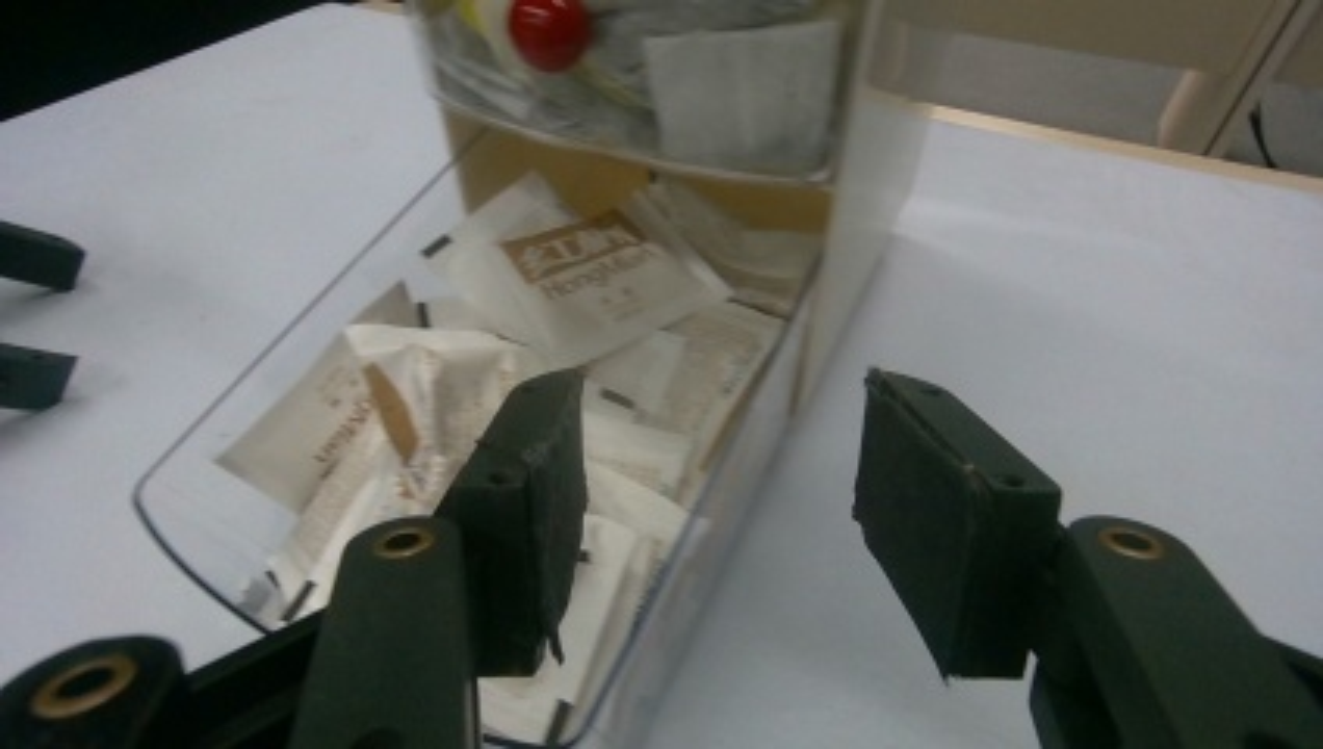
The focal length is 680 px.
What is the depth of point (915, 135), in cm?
24.9
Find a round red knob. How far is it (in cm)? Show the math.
Location: (556, 48)
Endpoints: (510, 35), (588, 35)
Size in pixels = 588 - 510 = 78 px
Actual size ≈ 1.6 cm
Distance from the camera = focal length * actual size / size in pixels = 680 * 1.6 / 78 = 13.9 cm
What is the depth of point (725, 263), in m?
0.211
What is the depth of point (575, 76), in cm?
15.6
